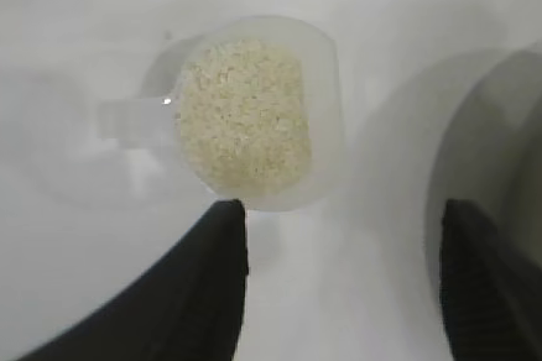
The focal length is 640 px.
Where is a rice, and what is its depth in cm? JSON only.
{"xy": [241, 109], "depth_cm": 24.2}
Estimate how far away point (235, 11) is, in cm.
29.9
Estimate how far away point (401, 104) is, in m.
0.32
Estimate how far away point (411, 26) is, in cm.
33.1
